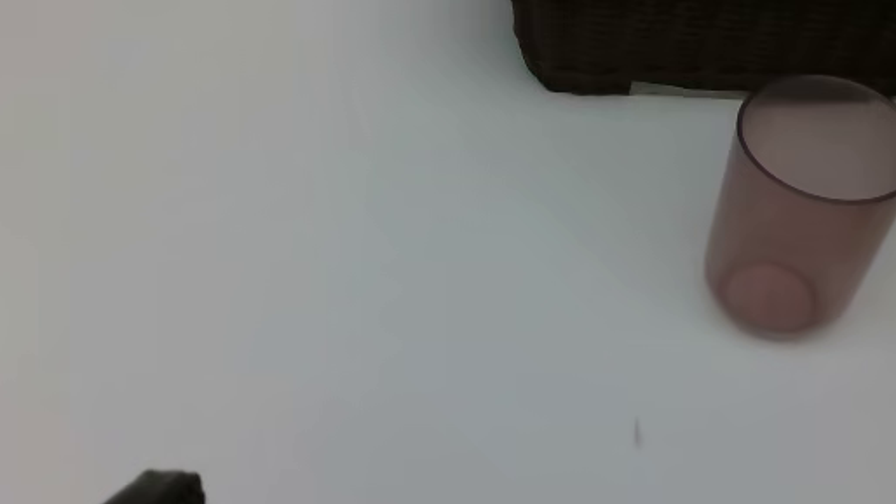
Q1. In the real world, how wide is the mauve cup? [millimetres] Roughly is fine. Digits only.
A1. 64

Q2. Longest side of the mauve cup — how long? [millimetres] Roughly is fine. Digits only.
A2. 104

